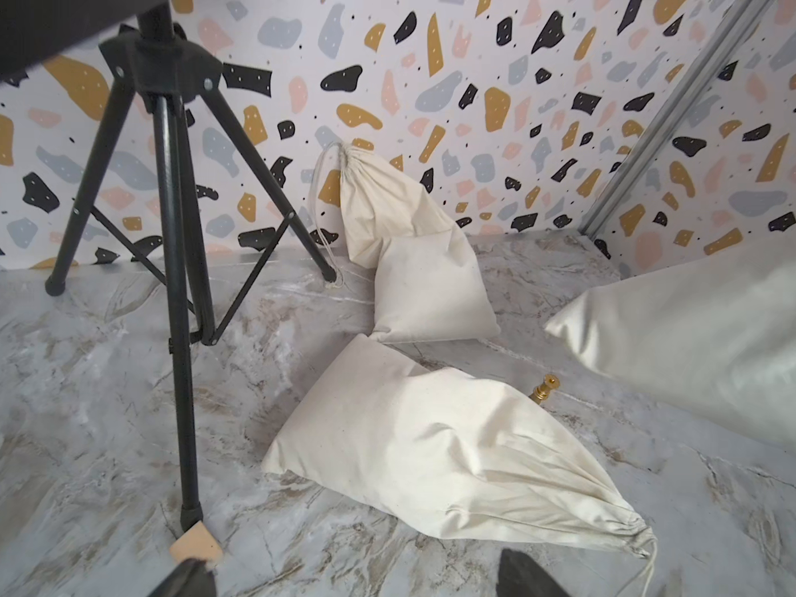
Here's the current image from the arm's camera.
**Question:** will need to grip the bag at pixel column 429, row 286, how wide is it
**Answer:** 0.132 m

